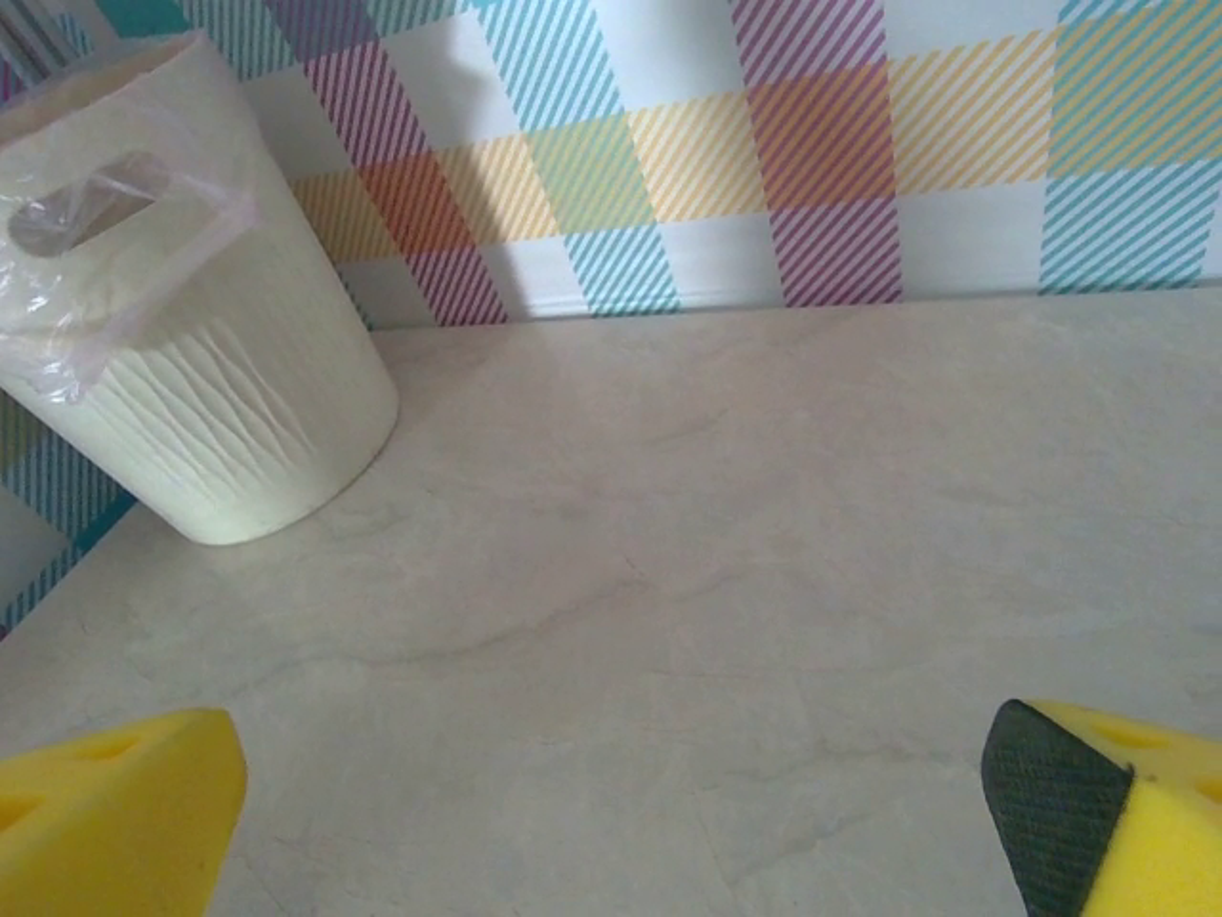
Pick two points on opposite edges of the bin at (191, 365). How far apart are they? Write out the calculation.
Real size ≈ 38.4 cm
Opposite edges: (42, 86), (274, 531)
Apparent size = √((274 - 42)² + (531 - 86)²) = 502 px
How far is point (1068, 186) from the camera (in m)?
0.46
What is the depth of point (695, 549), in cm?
44.0
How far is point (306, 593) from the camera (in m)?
0.52
